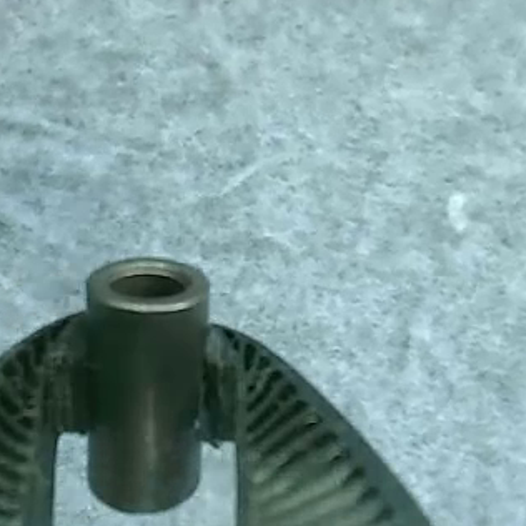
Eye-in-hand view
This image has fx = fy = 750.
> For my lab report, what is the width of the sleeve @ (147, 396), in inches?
That'd be about 0.6 inches.
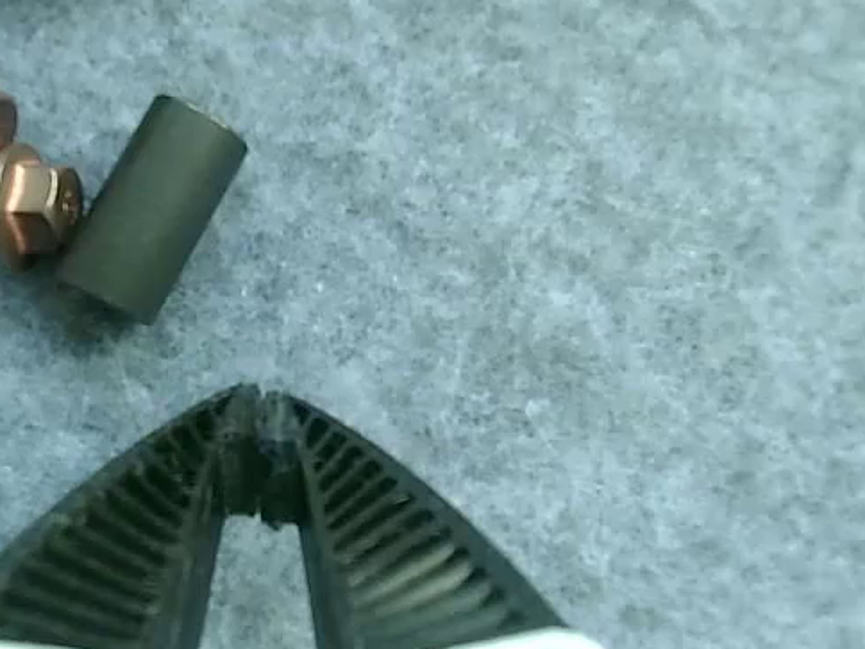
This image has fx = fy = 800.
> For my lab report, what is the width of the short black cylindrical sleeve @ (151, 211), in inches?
That'd be about 0.7 inches.
